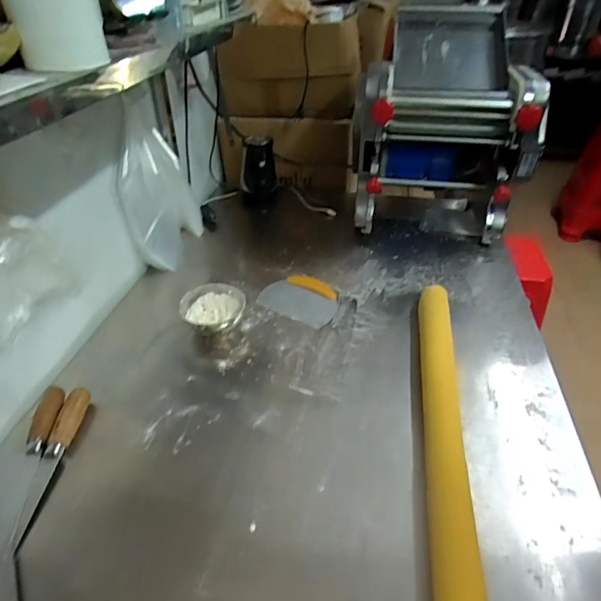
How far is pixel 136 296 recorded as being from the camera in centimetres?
100.6

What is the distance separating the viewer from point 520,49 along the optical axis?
5.105 ft

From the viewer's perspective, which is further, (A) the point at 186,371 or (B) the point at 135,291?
(B) the point at 135,291

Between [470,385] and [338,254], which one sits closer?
[470,385]

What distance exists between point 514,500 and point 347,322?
0.382 meters

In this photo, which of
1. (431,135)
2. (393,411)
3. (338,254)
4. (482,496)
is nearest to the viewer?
(482,496)

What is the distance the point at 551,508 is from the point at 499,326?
0.342 meters

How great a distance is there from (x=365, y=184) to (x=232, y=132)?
525 mm

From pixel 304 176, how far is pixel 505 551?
1135 mm

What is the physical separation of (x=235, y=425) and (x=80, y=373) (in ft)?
1.063

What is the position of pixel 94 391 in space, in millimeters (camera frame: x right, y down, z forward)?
(-355, 157, 747)

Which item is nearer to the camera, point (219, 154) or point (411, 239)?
point (411, 239)

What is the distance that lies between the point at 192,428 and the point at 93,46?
1.560ft

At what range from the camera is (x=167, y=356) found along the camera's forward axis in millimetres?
858

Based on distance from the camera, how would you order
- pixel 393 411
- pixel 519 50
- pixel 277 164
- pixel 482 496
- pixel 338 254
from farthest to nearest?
1. pixel 519 50
2. pixel 277 164
3. pixel 338 254
4. pixel 393 411
5. pixel 482 496

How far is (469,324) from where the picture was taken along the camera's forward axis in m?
0.793

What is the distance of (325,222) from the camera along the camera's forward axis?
119.2cm

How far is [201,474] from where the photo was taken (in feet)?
1.890

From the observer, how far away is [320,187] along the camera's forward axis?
4.556ft

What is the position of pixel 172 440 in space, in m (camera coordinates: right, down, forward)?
(-0.179, 0.196, 0.609)

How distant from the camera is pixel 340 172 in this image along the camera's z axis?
1.349 metres

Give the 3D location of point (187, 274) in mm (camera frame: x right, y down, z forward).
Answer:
(-263, -60, 1011)

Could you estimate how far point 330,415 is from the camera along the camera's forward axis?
633 mm
